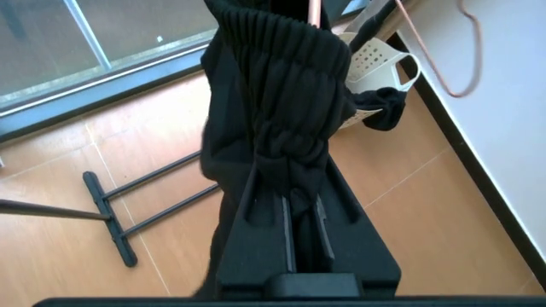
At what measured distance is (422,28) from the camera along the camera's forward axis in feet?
5.08

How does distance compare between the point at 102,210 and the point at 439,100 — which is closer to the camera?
the point at 102,210

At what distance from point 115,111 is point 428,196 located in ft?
5.30

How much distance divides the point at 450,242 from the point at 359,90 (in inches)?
37.24

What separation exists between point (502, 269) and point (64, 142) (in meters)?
2.23

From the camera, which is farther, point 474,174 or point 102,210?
point 474,174

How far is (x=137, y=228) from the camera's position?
1.05m

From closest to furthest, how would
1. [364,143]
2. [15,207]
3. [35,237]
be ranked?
[15,207] → [35,237] → [364,143]

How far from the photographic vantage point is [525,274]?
5.064ft

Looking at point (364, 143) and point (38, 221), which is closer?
point (38, 221)

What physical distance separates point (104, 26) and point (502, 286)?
2.21 meters

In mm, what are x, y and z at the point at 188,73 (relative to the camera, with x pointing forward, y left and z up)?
(1266, 379, 361)

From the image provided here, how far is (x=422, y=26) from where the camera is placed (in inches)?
60.48

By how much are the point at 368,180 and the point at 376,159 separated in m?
0.14

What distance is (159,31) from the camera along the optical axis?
106.4 cm

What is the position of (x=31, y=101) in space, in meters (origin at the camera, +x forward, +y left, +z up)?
(1.008, 0.888, 0.187)

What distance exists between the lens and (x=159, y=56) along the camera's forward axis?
3.913 ft

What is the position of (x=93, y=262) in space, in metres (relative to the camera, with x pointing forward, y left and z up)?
(0.986, 0.644, -0.396)

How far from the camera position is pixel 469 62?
1424 millimetres

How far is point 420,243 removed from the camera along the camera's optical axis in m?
1.42

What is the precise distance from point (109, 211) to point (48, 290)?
31.2 cm

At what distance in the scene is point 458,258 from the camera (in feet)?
4.77

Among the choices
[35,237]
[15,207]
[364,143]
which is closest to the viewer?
[15,207]
